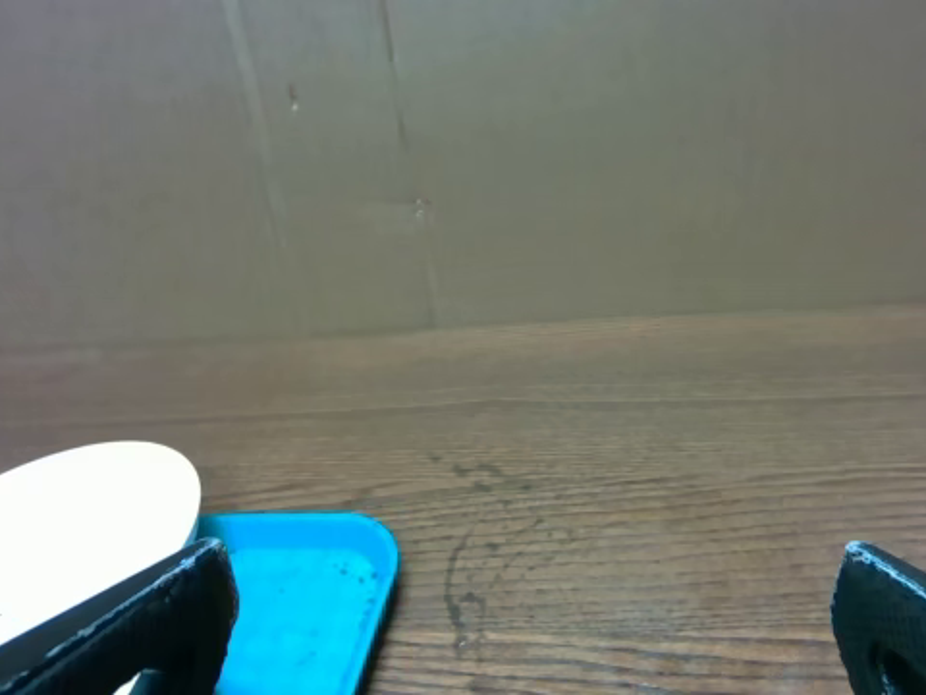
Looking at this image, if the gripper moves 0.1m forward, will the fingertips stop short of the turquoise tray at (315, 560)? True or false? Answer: true
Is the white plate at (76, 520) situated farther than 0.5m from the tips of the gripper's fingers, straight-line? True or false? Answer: false
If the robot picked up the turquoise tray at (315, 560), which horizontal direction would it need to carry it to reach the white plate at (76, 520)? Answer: left
